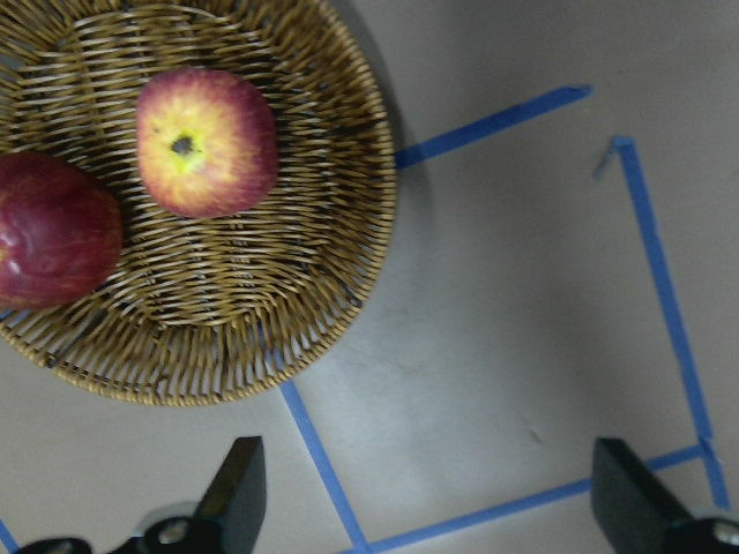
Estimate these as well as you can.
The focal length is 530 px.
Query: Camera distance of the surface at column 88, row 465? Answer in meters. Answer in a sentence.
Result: Looking through the camera, the surface at column 88, row 465 is about 0.332 meters away.
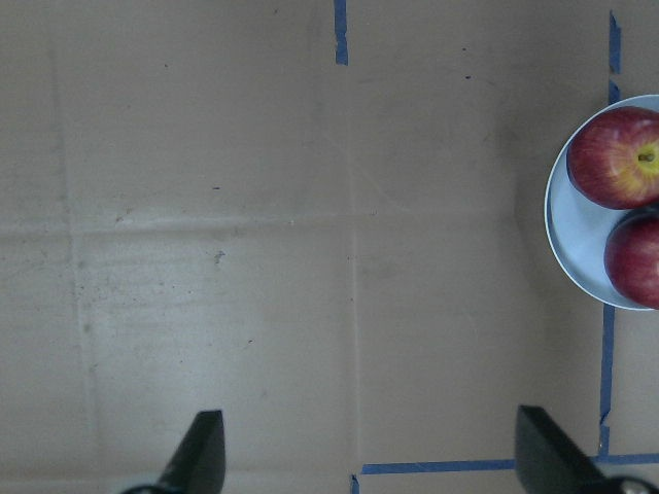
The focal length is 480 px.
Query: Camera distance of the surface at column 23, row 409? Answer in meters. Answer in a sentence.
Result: Looking through the camera, the surface at column 23, row 409 is about 0.443 meters away.
